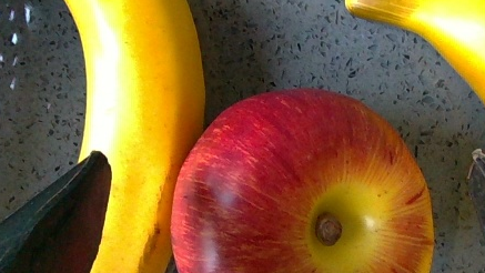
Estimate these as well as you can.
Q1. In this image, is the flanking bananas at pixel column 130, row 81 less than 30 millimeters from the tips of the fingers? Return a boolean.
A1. false

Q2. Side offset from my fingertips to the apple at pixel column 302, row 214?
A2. right 4 millimeters

